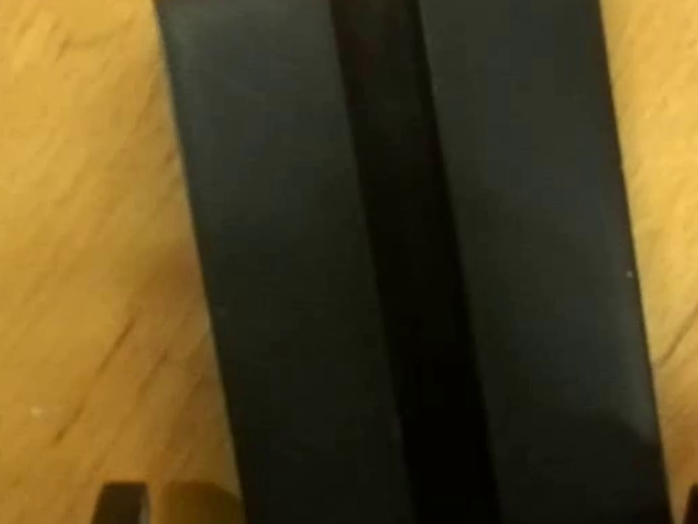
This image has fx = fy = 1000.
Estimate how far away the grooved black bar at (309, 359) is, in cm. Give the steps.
Physical size ≈ 2.5 cm
Edge pixels: (221, 375), (385, 347)
Size in pixels = √((385 − 221)² + (375 − 347)²) = 166 px
Distance = focal length × physical size / size in pixels = 1000 × 2.5 / 166 = 15.1 cm
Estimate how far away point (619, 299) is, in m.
0.15
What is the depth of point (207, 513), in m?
0.17
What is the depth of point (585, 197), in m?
0.15
